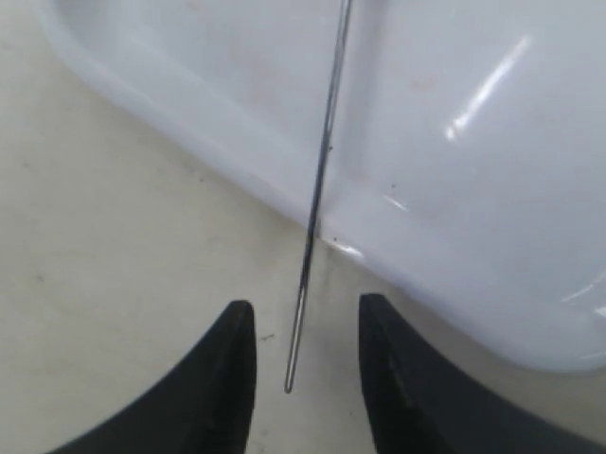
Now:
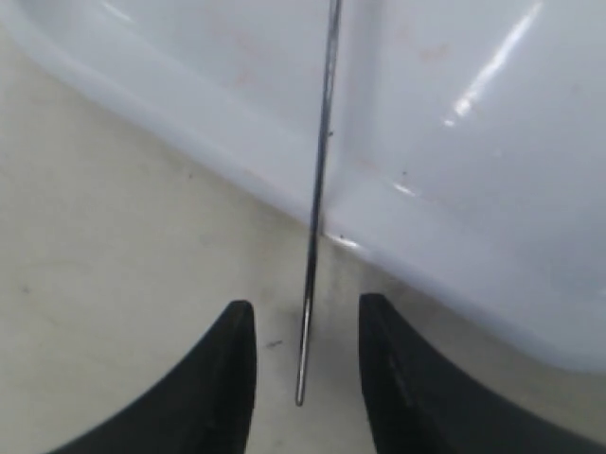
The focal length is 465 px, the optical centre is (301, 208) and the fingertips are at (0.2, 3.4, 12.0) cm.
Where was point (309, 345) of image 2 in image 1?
[300, 338]
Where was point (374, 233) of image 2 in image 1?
[365, 237]
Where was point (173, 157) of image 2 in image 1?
[186, 162]
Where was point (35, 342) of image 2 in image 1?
[43, 329]
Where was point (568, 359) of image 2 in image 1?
[531, 358]
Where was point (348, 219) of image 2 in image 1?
[343, 225]
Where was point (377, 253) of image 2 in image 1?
[367, 255]
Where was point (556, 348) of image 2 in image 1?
[521, 347]
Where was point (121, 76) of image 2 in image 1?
[147, 86]
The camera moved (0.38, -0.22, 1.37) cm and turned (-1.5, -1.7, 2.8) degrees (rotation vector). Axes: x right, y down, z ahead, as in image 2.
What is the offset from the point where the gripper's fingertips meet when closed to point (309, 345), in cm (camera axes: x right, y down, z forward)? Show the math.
In image 1: (300, 338)
Lens distortion: small
Without the rotation = (300, 338) rotated by (1.5, 1.7, -2.8) degrees = (320, 325)
Disparity in y = 325 − 345 = -20 px
Pixels from centre = 325 − 208 = 117 px
Depth = (focal length × move down − pixels from centre × move ahead) ÷ disparity = (465 × (-0.22) − 117 × 1.37) ÷ (-20) = (-102.3 − 160.29) ÷ (-20) = -262.59 ÷ (-20) = 13.1 cm
Right of the camera = (x − centre x) × depth ÷ focal length = (309 − 301) × 13.1 ÷ 465 = 0.2 cm
Down from the camera = (y − centre y) × depth ÷ focal length = (345 − 208) × 13.1 ÷ 465 = 3.9 cm
From the fingertips = (right, down, depth) − fingertips = (0.2, 3.9, 13.1) − (0.2, 3.4, 12.0) = (0.0, 0.5, 1.1) cm
Would closing now pinch that exact spot? maybe
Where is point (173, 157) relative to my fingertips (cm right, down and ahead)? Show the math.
In image 1: (186, 162)
Lens distortion: small
Without the rotation = (186, 162) rotated by (1.5, 1.7, -2.8) degrees = (198, 155)
Disparity in x = 198 − 173 = 25 px
Pixels from centre = 198 − 301 = -103 px
Depth = (focal length × move right − pixels from centre × move ahead) ÷ disparity = (465 × 0.38 − (-103) × 1.37) ÷ 25 = (176.7 − (-141.11)) ÷ 25 = 317.81 ÷ 25 = 12.7 cm
Right of the camera = (x − centre x) × depth ÷ focal length = (173 − 301) × 12.7 ÷ 465 = -3.5 cm
Down from the camera = (y − centre y) × depth ÷ focal length = (157 − 208) × 12.7 ÷ 465 = -1.4 cm
From the fingertips = (right, down, depth) − fingertips = (-3.5, -1.4, 12.7) − (0.2, 3.4, 12.0) = (-3.7, -4.8, 0.7) cm
Would closing now pinch that exact spot? no
